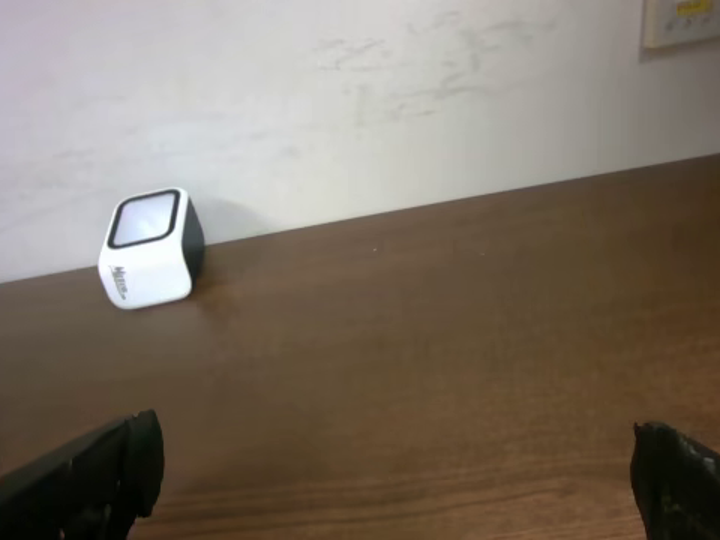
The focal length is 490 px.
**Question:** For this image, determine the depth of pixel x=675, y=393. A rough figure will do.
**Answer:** 29 centimeters.

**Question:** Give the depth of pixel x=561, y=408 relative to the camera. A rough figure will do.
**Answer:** 30 centimeters.

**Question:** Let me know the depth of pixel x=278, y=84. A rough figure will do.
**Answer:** 55 centimeters.

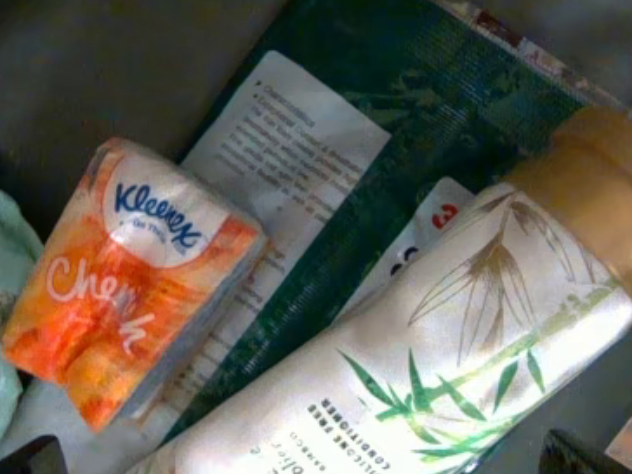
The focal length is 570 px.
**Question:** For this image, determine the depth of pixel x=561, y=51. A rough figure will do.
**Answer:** 17 centimeters.

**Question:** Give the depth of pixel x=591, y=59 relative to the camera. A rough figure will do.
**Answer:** 17 centimeters.

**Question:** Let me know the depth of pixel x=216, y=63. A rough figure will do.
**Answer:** 18 centimeters.

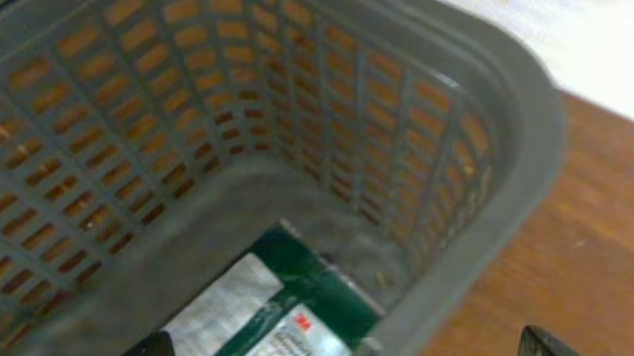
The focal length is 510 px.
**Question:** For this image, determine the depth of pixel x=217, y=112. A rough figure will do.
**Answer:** 45 centimeters.

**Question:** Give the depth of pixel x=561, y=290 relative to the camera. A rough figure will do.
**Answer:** 45 centimeters.

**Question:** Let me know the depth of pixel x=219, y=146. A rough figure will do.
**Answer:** 47 centimeters.

